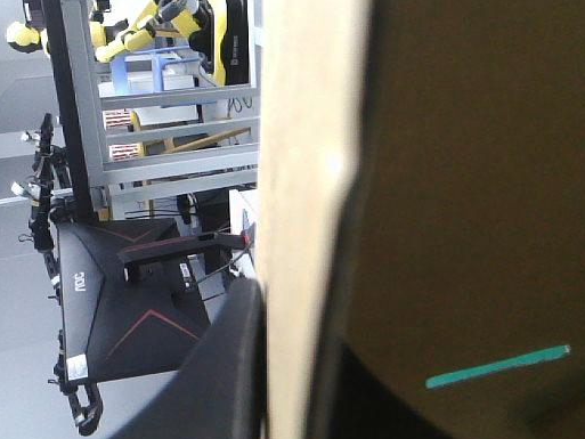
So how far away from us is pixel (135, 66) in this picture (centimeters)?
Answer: roughly 479.0 centimeters
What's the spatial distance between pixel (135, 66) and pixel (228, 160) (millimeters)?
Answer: roughly 3127 millimeters
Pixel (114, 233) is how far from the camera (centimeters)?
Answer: roughly 189.4 centimeters
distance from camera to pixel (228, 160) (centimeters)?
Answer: roughly 209.7 centimeters
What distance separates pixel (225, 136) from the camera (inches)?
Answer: roughly 127.6 inches
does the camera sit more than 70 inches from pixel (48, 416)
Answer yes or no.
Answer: yes
